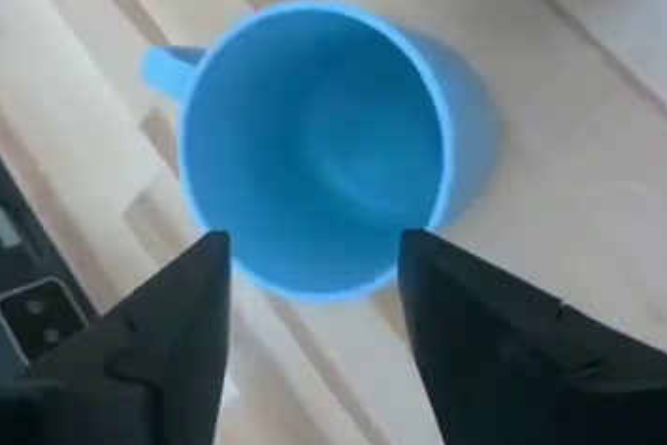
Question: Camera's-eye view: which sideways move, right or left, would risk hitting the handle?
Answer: left

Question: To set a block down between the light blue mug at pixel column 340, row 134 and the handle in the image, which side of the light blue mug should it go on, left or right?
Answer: left

